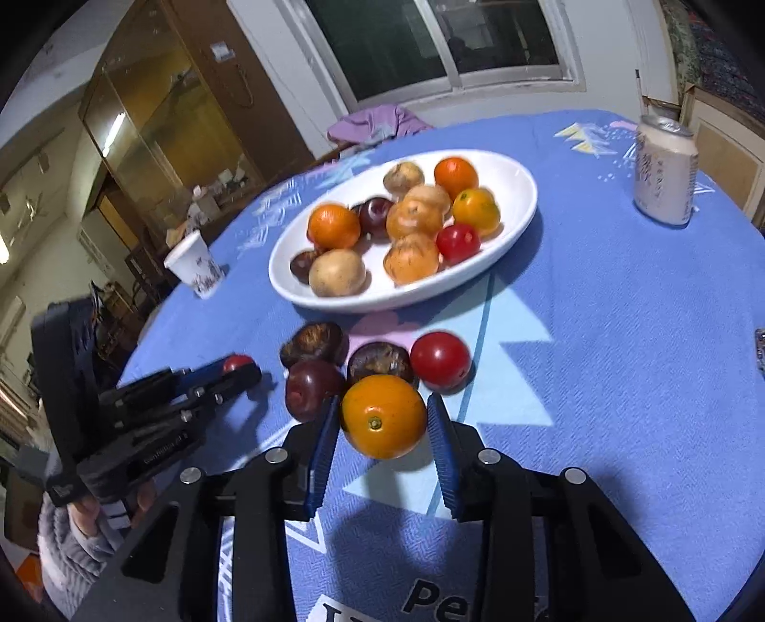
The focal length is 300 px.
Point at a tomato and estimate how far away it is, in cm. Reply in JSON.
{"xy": [439, 355], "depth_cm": 14.5}
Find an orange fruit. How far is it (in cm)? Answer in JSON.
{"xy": [383, 413], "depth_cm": 10.9}
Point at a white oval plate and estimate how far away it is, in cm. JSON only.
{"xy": [514, 186], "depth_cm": 22.3}
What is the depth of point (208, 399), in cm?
15.2
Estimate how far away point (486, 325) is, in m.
0.175
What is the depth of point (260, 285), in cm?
32.7
